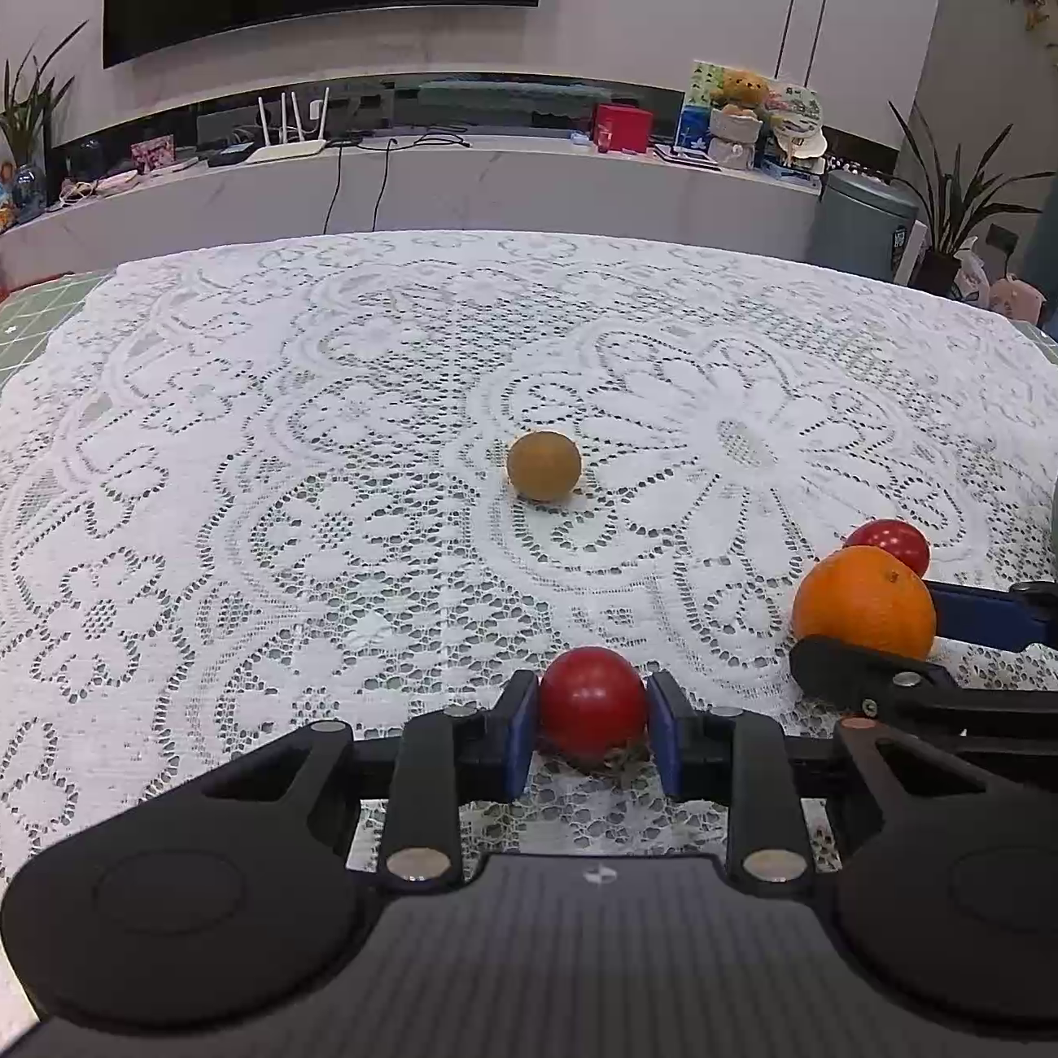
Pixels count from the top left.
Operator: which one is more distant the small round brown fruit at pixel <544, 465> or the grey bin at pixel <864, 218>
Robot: The grey bin
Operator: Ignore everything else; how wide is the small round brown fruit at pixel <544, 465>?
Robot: 1.1 in
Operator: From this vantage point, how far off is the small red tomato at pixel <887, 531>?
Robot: 8.1 in
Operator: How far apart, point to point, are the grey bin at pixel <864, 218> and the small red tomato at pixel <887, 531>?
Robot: 55.2 in
